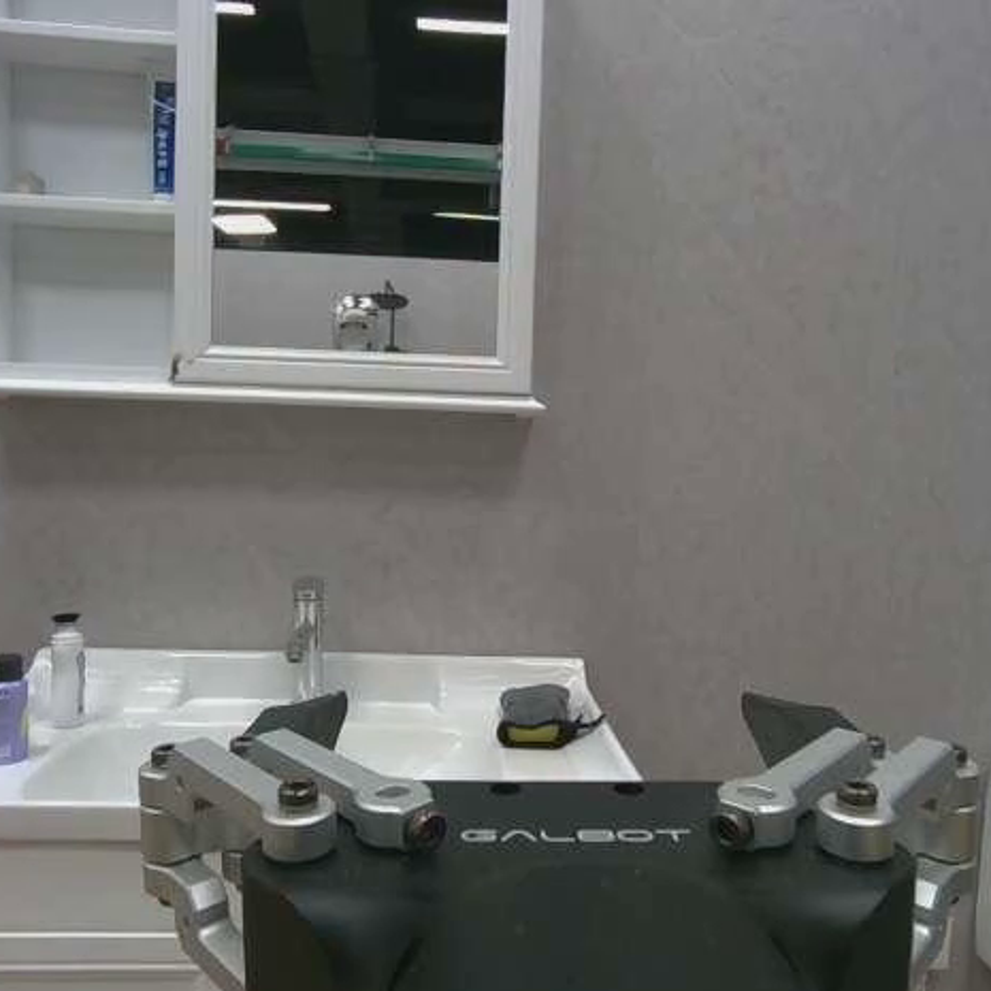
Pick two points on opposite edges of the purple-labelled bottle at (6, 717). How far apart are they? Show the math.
Real span ≈ 12.6 cm
Edge pixels: (6, 655), (6, 764)
Span in the image = 764 − 655 = 109 px
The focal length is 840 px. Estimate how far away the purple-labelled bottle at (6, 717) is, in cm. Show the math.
Depth = focal length × real span / span in the image = 840 × 12.6 / 109 = 97.1 cm
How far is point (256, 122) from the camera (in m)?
1.113
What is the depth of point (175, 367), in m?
1.107
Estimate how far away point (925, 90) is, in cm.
126.8
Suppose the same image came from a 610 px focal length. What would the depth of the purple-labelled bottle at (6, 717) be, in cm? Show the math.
Depth = focal length × real span / span in the image = 610 × 12.6 / 109 = 70.5 cm
